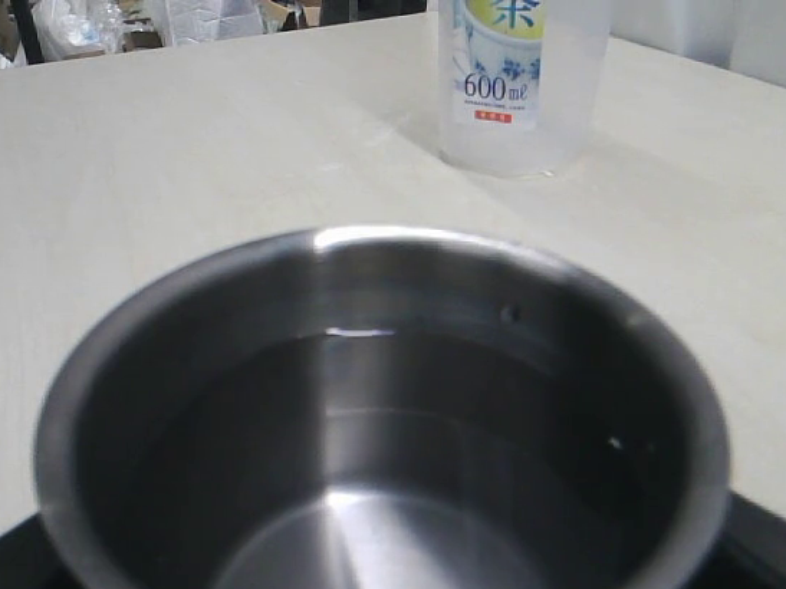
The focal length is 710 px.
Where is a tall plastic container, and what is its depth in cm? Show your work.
Position in the image: (519, 61)
Opposite edges: (440, 88), (597, 88)
Apparent size = 597 - 440 = 157 px
Real size ≈ 7.0 cm
Distance from the camera = focal length · real size / apparent size = 710 · 7.0 / 157 = 31.7 cm
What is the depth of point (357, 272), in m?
0.12
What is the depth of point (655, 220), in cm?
29.6
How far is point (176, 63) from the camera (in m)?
0.50
